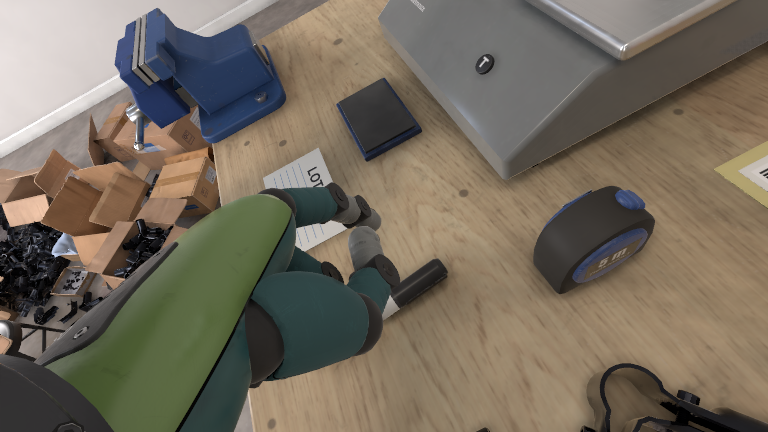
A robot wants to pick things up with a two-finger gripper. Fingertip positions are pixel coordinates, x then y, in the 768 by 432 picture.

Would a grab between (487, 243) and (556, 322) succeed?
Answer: No

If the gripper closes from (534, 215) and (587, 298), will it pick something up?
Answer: Yes

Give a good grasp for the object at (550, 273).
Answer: [[559, 205], [625, 273]]

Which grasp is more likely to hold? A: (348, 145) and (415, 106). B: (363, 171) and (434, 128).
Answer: A

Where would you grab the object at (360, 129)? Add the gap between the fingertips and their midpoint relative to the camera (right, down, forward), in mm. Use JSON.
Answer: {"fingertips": [[343, 137], [410, 100]], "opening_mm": 90, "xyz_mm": [-8, -114, 433]}

